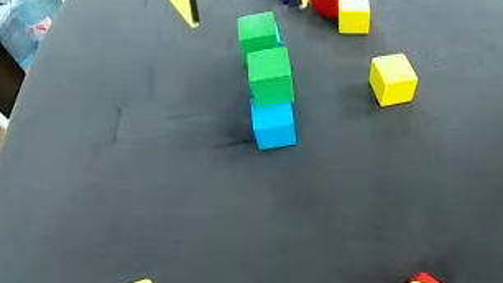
Prompt: Teleop here, how wide is the green cube at (268, 63) so I can set the jaws? A rough figure will do.
Response: 3 centimetres

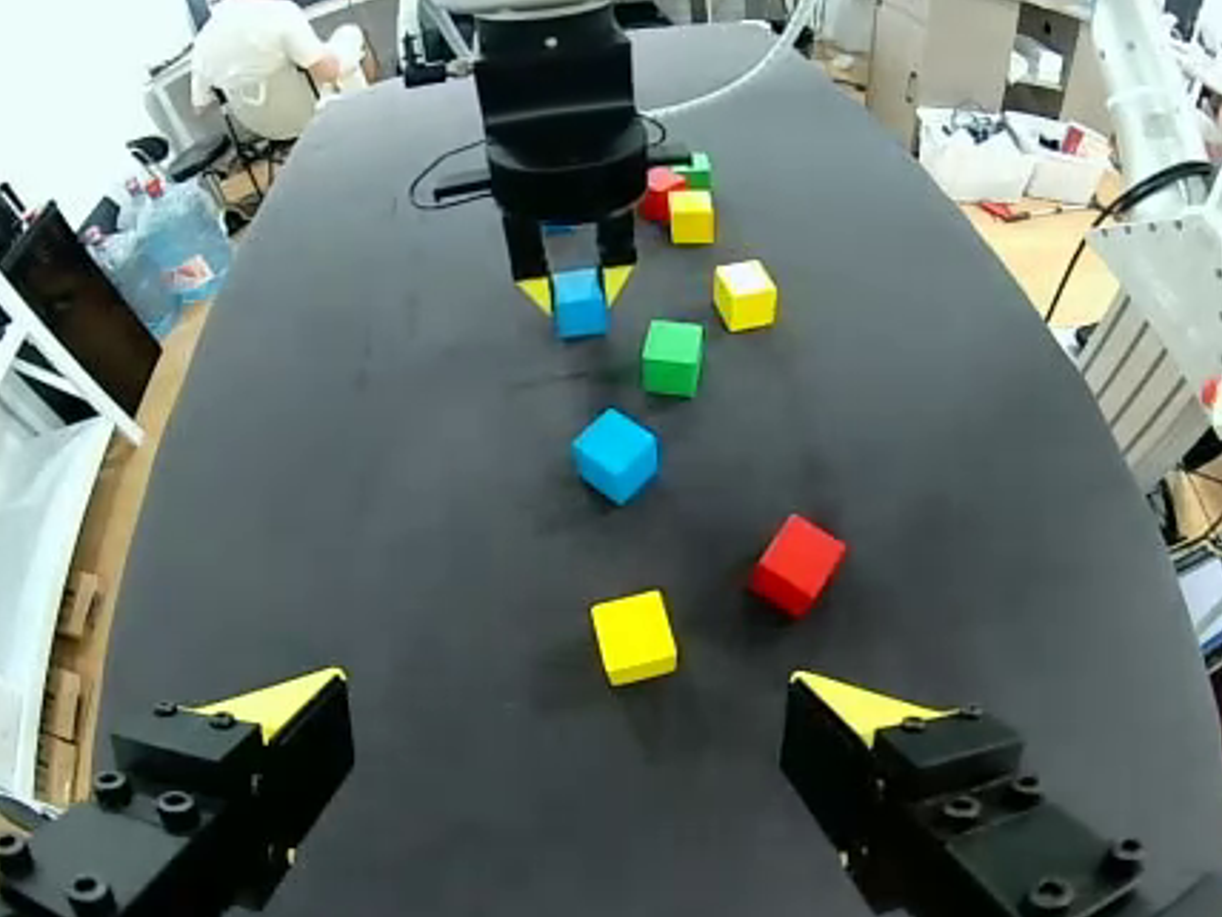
Prompt: Teleop here, how wide is the blue cube at (615, 449) so I can set the jaws? A rough figure will do.
Response: 4 centimetres

